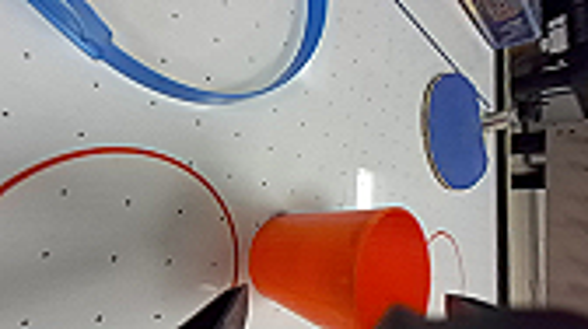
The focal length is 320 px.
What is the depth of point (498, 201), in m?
0.51
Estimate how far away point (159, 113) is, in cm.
16.2
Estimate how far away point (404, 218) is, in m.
0.16
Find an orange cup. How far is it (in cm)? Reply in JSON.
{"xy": [341, 264], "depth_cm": 13.3}
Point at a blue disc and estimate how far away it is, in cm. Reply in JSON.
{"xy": [453, 120], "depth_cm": 38.8}
